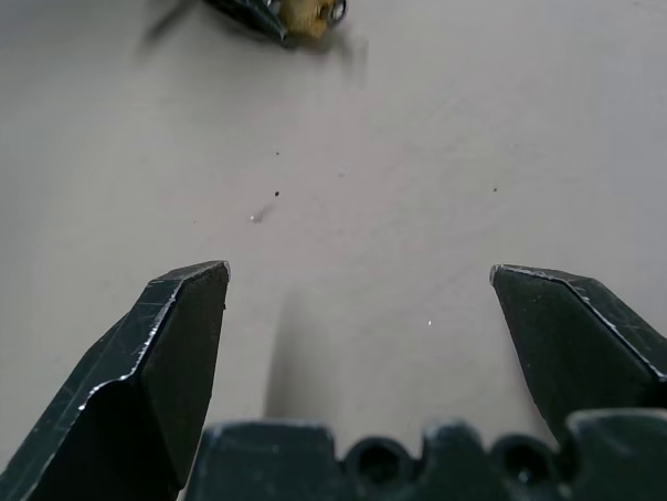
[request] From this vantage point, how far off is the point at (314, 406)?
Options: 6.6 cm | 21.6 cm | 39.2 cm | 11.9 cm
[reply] 11.9 cm
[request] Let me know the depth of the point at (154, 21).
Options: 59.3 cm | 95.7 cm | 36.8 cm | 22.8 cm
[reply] 22.8 cm
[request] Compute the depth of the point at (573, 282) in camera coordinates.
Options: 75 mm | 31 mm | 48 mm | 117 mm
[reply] 75 mm
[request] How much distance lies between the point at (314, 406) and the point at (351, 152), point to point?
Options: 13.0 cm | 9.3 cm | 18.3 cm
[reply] 9.3 cm
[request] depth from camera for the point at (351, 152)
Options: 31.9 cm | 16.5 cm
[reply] 16.5 cm
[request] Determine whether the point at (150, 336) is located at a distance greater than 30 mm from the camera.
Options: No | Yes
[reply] Yes
